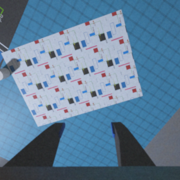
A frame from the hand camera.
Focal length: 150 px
**the depth at the cap @ column 1, row 74 (cm)?**
35.1

**Can you tell if the point at column 51, row 67 is more than 70 centimetres away from the camera? (yes/no)**
no

**Distance of the point at column 26, row 128 from the lens (cm)?**
42.7

**distance camera the point at column 94, row 36
(Unit: cm)**
34.4

**So how far away from us is the point at column 22, row 141 in this picture (cm)?**
44.1

**Estimate the camera's range to the point at column 168, row 114. (Unit: cm)**
39.4

